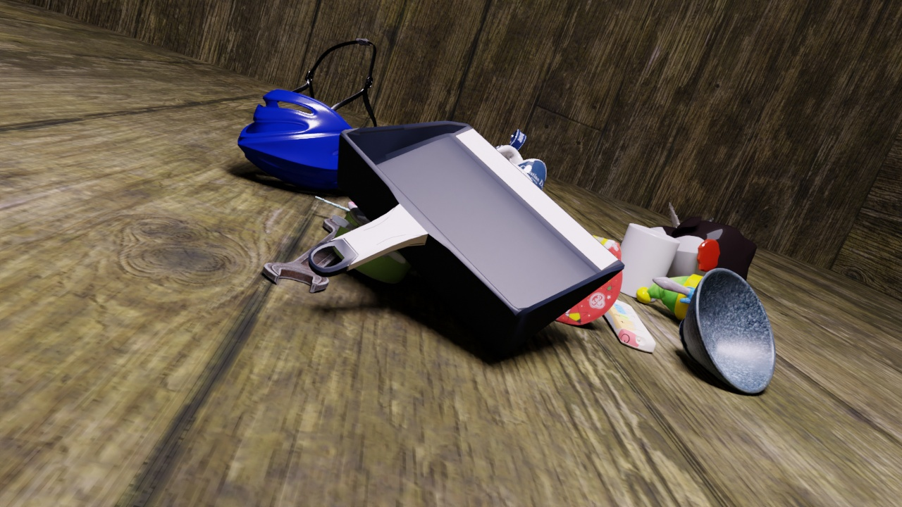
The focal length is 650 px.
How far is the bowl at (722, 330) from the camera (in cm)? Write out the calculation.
Endpoints: (730, 270), (731, 387)
Physical size ≈ 12.8 cm
Size in pixels = √((731 − 730)² + (387 − 270)²) = 117 px
Distance = focal length × physical size / size in pixels = 650 × 12.8 / 117 = 71.1 cm
